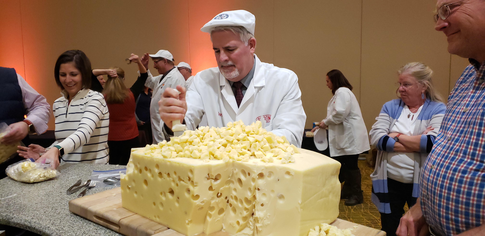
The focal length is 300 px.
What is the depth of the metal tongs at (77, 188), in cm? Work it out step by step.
Edge pixels: (66, 192), (91, 180)
True size: about 17.3 cm
Apparent size = sqrt((91 - 66)^2 + (192 - 180)^2) = 28 px
Distance from the camera = focal length * true size / apparent size = 300 * 17.3 / 28 = 185.4 cm
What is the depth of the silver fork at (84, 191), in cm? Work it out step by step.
Edge pixels: (95, 180), (80, 197)
True size: about 14.6 cm
Apparent size = sqrt((95 - 80)^2 + (197 - 180)^2) = 23 px
Distance from the camera = focal length * true size / apparent size = 300 * 14.6 / 23 = 190.4 cm
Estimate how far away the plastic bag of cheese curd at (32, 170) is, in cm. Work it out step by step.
Edge pixels: (5, 172), (59, 172)
True size: about 37.0 cm
Apparent size = 59 - 5 = 54 px
Distance from the camera = focal length * true size / apparent size = 300 * 37.0 / 54 = 205.6 cm
